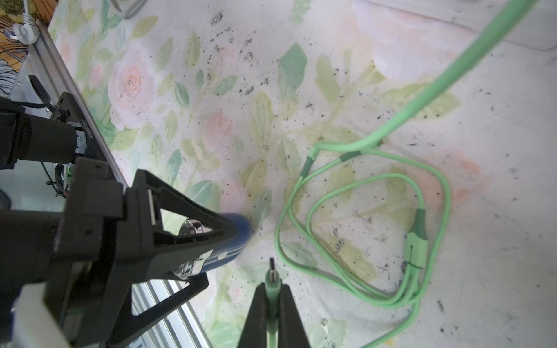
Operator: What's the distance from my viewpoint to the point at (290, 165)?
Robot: ~20 cm
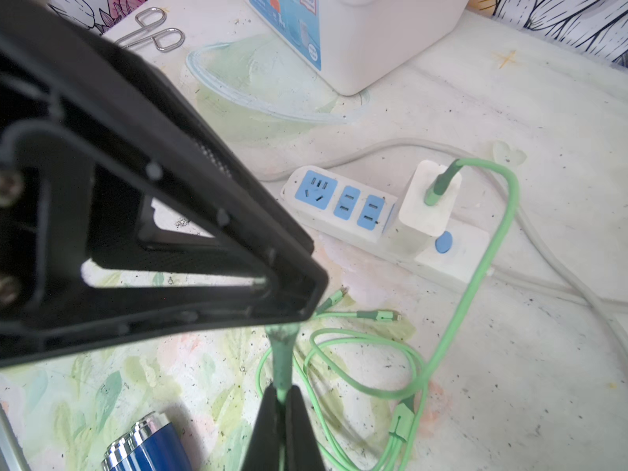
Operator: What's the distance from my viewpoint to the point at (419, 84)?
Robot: ~35 cm
